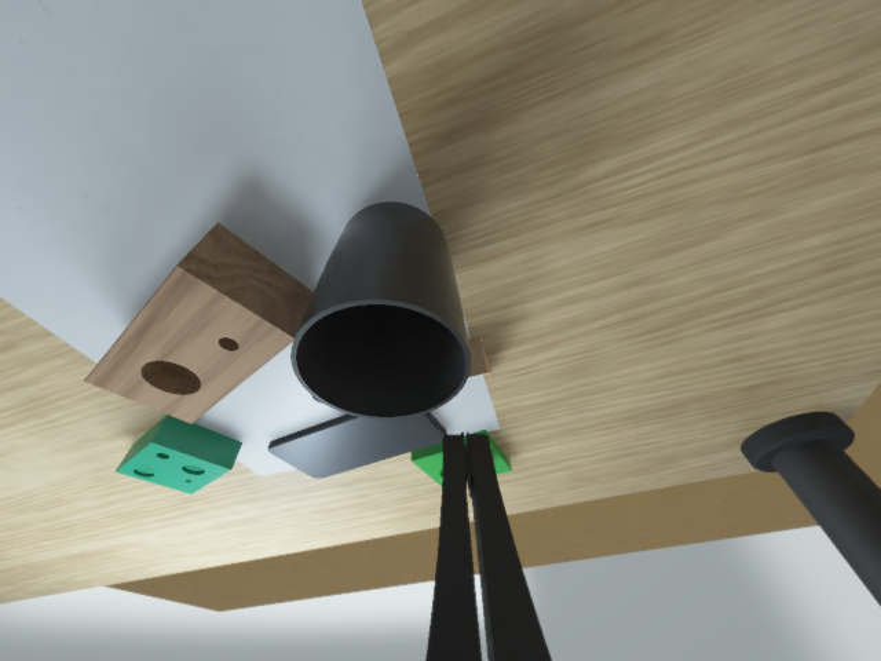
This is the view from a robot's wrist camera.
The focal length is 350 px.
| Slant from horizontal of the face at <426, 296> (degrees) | 89° |
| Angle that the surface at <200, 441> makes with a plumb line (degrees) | 0° |
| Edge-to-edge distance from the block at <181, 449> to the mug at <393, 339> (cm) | 19 cm |
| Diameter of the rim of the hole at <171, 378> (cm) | 3 cm |
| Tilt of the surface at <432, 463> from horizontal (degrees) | 0° |
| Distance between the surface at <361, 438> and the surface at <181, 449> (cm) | 15 cm |
